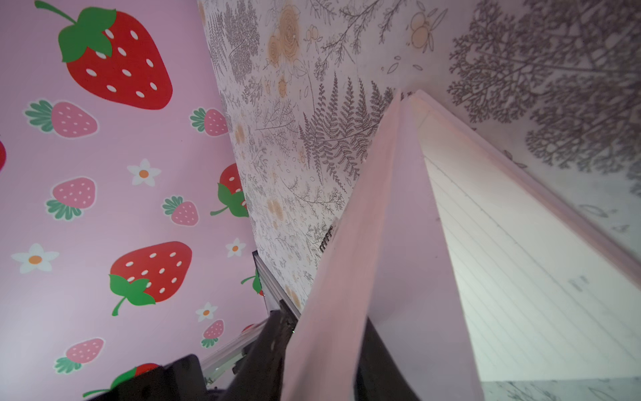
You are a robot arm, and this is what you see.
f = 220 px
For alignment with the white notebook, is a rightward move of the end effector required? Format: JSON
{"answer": true}

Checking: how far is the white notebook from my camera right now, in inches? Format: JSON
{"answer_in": 4.4}

